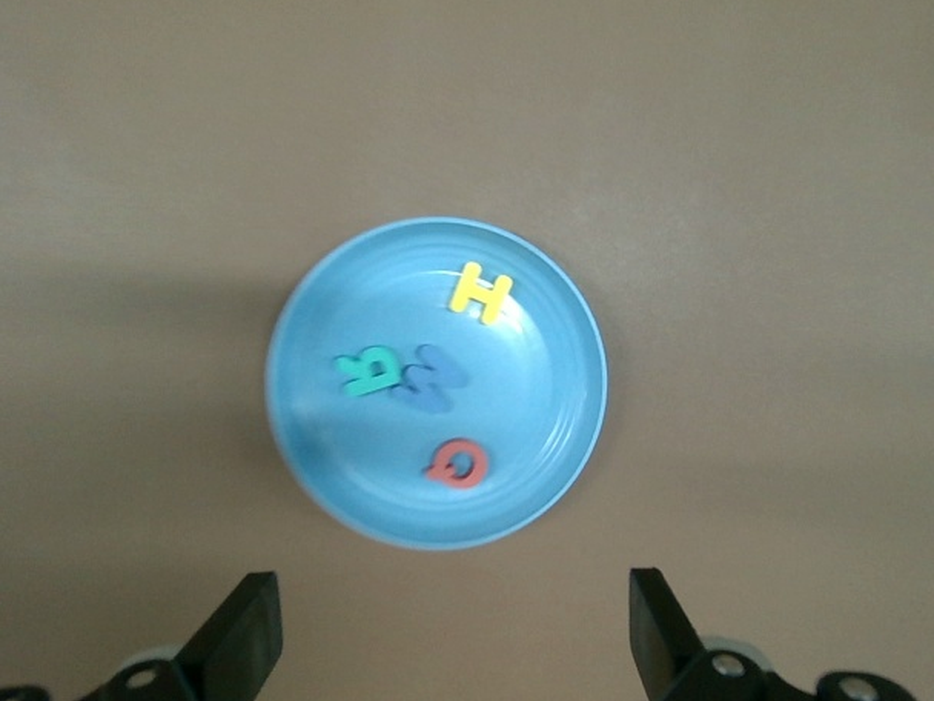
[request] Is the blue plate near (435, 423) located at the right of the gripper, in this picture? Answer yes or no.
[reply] No
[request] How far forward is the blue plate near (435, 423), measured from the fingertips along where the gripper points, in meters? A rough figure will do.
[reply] 0.21 m
